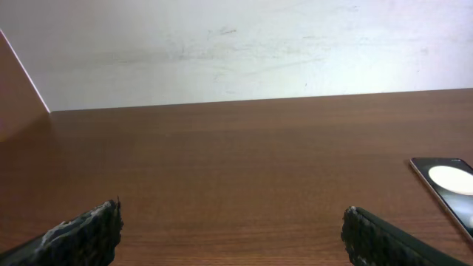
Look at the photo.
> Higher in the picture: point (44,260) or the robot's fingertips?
the robot's fingertips
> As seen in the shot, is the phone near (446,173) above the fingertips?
yes
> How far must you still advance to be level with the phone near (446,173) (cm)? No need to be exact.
21 cm
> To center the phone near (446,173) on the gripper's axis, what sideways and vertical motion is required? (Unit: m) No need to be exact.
0.30 m to the right, 0.13 m down
